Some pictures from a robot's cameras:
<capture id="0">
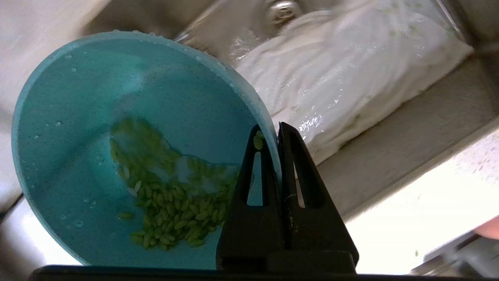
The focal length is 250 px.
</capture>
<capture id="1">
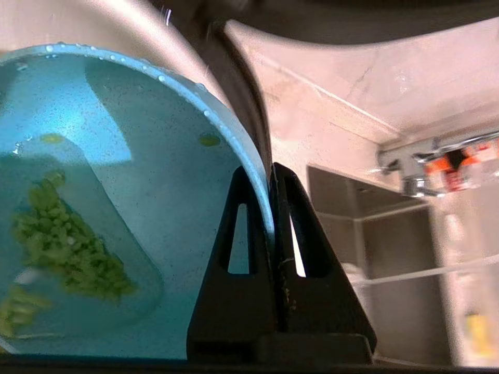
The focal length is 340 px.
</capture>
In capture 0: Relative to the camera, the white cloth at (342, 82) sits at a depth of 19.5 inches.
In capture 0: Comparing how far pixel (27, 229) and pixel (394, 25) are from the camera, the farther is pixel (394, 25).
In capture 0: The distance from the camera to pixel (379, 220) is 12.9 inches.
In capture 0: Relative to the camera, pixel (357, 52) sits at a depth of 18.9 inches.
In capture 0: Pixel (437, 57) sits 18.7 inches from the camera.
